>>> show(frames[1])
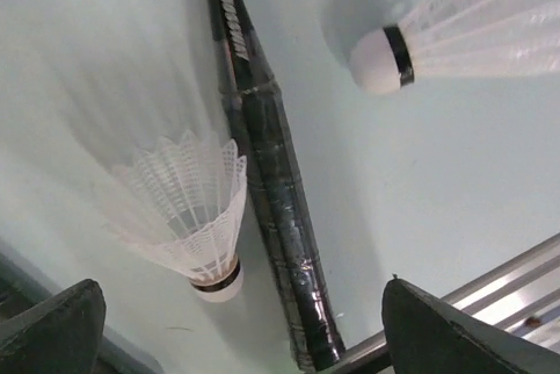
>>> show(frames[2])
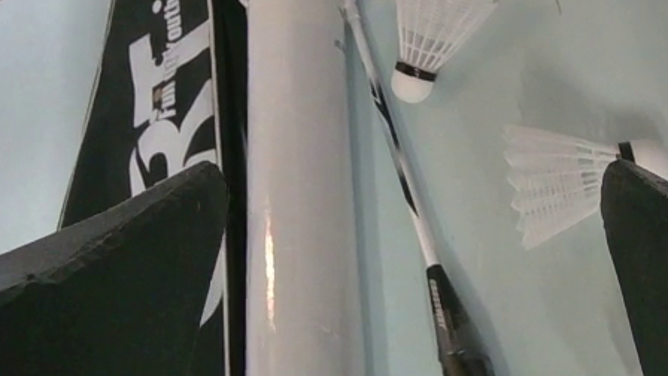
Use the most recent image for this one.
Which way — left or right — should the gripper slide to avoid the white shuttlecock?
left
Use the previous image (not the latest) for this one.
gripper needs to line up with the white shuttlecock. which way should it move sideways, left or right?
left
